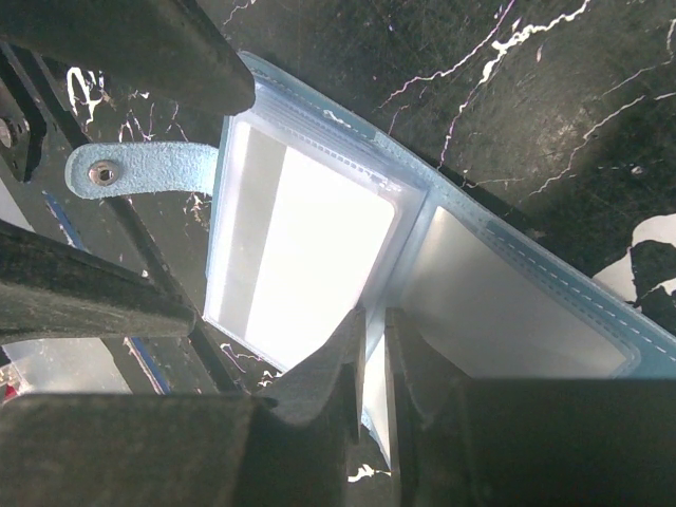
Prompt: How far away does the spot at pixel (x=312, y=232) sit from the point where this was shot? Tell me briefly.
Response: Close to 14.7 cm.

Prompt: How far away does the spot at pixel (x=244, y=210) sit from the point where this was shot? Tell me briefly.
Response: Close to 16.1 cm.

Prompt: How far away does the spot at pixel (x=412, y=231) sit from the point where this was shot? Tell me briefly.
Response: Close to 13.2 cm.

